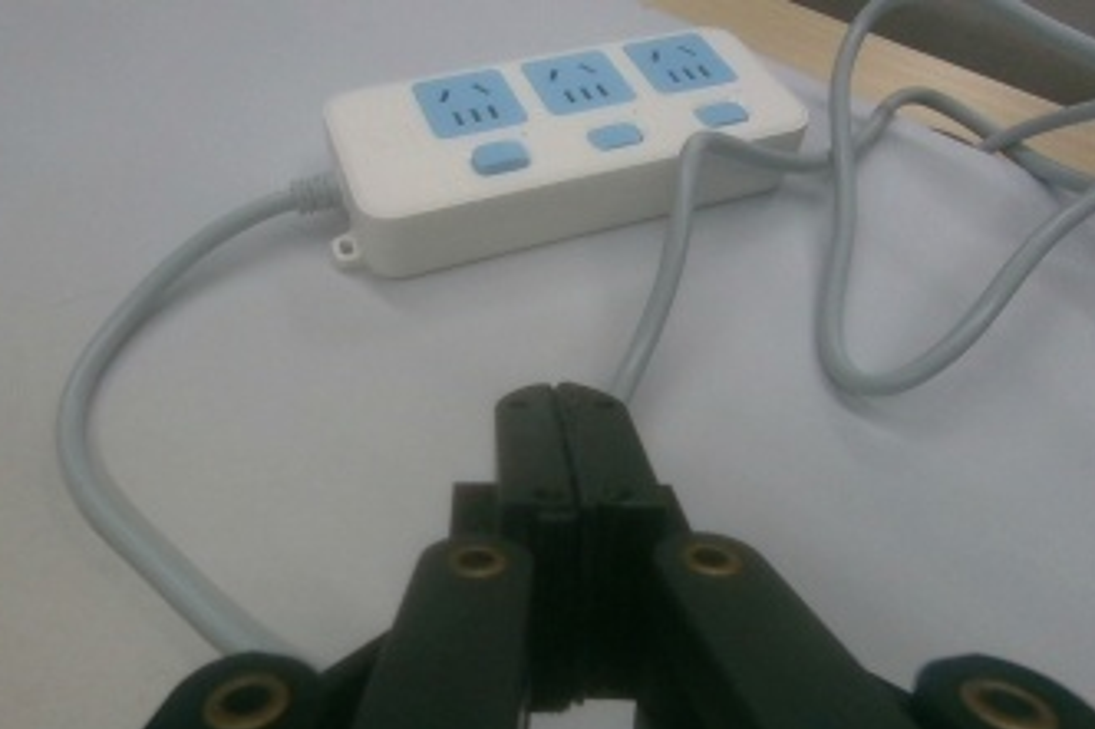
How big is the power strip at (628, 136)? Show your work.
Physical size: about 16.7 cm
Edges: (343, 190), (801, 105)
Size in the image = sqrt((801 - 343)^2 + (190 - 105)^2) = 466 px
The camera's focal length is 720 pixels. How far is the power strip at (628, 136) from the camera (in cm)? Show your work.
Distance = focal length * physical size / size in the image = 720 * 16.7 / 466 = 25.8 cm
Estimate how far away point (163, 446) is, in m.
0.209
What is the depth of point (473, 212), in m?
0.231
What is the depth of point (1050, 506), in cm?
20.3
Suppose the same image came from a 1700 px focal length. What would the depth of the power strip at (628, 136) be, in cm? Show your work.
Distance = focal length * physical size / size in the image = 1700 * 16.7 / 466 = 60.9 cm
